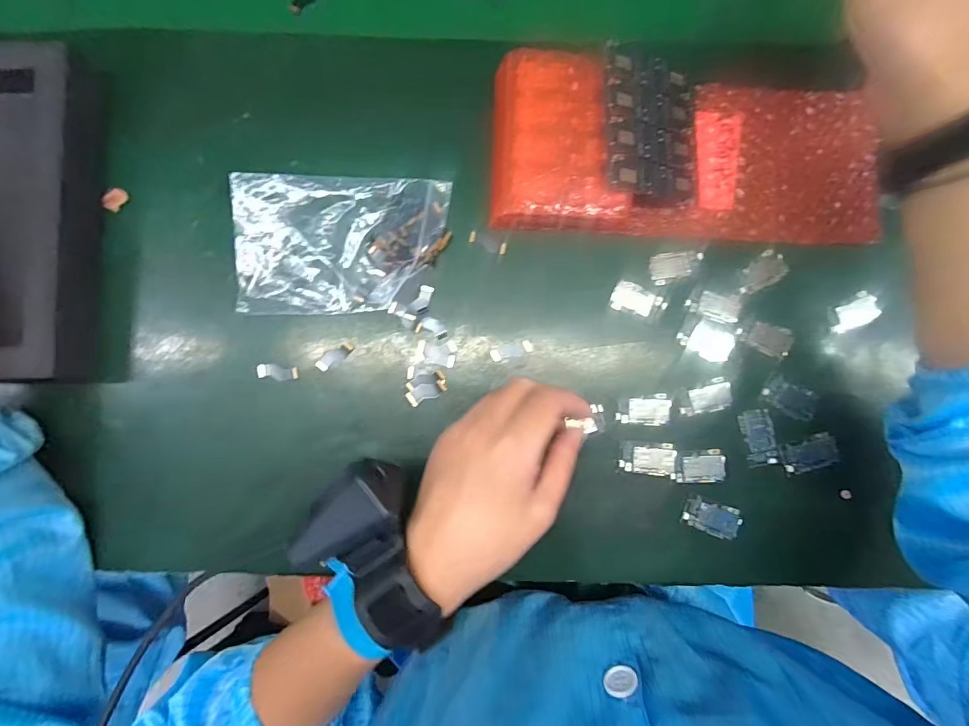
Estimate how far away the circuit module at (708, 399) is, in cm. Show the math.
Edges: (679, 404), (732, 391)
Physical span ≈ 3.8 cm
Apparent span = √((732 − 679)² + (404 − 391)²) = 55 px
Focal length ≈ 440 px
Depth = focal length × physical span / apparent span = 440 × 3.8 / 55 = 30.4 cm
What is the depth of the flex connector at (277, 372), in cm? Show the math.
Edges: (255, 369), (298, 376)
Physical span ≈ 3.1 cm
Apparent span = √((298 − 255)² + (376 − 369)²) = 44 px
Depth = focal length × physical span / apparent span = 440 × 3.1 / 44 = 31.0 cm
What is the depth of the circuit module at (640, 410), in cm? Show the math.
Edges: (617, 408), (671, 408)
Physical span ≈ 3.8 cm
Apparent span = 671 − 617 = 54 px
Depth = focal length × physical span / apparent span = 440 × 3.8 / 54 = 31.0 cm
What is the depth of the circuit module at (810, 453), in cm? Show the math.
Edges: (782, 462), (837, 445)
Physical span ≈ 4.1 cm
Apparent span = √((837 − 782)² + (462 − 445)²) = 58 px
Depth = focal length × physical span / apparent span = 440 × 4.1 / 58 = 31.1 cm
